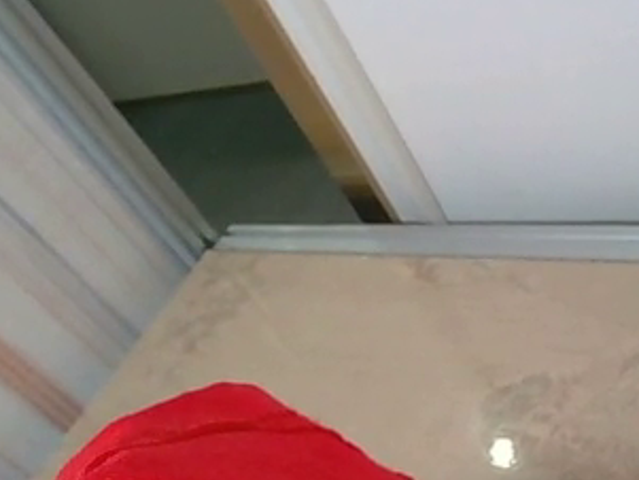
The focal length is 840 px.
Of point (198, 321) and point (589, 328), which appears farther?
point (198, 321)

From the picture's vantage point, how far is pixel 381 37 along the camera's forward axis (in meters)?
0.755

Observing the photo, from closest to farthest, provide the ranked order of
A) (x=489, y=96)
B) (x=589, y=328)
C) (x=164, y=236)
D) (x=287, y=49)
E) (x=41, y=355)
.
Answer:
(x=589, y=328) → (x=489, y=96) → (x=287, y=49) → (x=41, y=355) → (x=164, y=236)

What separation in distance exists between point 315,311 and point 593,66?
0.330 meters

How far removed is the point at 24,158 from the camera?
0.905m

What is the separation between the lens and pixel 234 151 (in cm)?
314.2

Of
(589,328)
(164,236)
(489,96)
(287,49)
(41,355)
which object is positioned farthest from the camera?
(164,236)

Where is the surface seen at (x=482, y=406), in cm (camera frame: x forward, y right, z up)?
(59.7, 12.0, -12.2)

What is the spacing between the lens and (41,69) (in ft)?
2.948

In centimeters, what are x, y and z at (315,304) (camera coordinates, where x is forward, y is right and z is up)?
(80.2, -0.2, -6.3)

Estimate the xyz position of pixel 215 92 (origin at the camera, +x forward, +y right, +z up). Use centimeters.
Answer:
(362.7, -41.2, 59.4)

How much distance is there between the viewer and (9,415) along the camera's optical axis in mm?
890

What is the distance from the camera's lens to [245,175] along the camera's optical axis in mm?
2960

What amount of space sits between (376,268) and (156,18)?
2.856m

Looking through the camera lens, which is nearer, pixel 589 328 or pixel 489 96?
pixel 589 328

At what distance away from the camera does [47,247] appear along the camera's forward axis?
0.922m

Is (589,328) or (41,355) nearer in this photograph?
(589,328)

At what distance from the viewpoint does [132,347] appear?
91.8 cm

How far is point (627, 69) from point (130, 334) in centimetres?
62.2

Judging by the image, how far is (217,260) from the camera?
37.81 inches

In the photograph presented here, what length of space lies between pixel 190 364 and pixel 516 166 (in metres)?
0.369

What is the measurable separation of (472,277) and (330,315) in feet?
0.471

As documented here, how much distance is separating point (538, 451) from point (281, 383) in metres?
0.268
